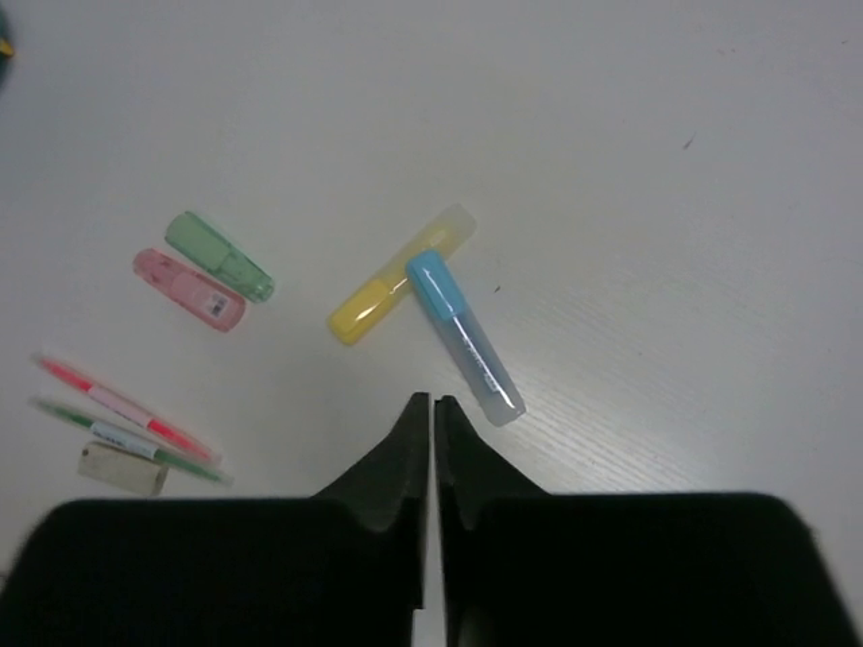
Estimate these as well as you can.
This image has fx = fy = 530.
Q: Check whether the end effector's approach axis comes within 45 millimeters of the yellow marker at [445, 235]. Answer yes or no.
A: no
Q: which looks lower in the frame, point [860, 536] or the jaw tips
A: point [860, 536]
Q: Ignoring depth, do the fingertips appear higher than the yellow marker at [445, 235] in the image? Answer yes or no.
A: no
